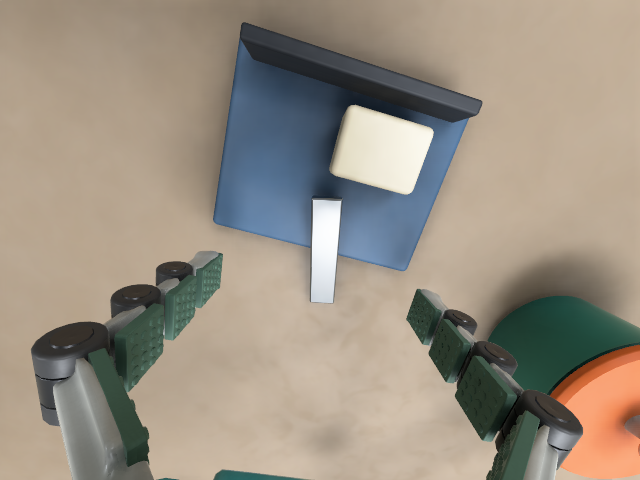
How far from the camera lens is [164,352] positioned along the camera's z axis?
21.7cm

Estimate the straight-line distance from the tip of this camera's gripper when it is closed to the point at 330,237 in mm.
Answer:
37

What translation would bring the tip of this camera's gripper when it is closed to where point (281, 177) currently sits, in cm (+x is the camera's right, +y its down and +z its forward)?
(-2.5, -7.1, 1.7)

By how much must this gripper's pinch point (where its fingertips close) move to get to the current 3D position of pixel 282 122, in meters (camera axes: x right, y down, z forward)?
(-0.023, -0.103, 0.007)

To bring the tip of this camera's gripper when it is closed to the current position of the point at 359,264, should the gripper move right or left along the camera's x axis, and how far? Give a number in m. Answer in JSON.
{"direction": "right", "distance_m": 0.032}

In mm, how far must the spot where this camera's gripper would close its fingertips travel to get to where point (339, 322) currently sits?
78

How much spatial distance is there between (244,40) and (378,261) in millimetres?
154

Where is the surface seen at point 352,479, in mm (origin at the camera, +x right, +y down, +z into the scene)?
(36, 267, 271)

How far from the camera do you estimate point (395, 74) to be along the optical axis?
124 millimetres

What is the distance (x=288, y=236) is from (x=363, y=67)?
0.360 ft

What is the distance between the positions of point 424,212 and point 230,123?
0.143m

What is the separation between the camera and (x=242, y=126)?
154 millimetres

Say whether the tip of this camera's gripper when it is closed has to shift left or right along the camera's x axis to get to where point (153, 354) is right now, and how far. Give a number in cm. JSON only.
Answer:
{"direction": "left", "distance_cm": 5.8}

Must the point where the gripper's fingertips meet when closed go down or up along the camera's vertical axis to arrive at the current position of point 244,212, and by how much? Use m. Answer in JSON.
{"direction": "up", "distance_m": 0.048}

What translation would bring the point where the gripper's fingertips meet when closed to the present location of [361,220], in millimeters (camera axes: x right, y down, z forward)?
(30, -43, 26)

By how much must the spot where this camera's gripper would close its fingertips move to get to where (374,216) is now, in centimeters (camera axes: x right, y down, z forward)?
(3.9, -4.5, 2.5)

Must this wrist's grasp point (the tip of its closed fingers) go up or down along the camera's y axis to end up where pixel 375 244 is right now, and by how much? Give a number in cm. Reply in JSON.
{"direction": "up", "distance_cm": 2.5}

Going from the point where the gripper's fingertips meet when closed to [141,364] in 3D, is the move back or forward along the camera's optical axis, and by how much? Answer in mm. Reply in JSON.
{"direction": "back", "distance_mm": 66}

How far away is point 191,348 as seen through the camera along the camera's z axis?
216 millimetres

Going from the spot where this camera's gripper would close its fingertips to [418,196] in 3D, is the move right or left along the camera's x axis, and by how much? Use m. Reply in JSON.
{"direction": "right", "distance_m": 0.069}
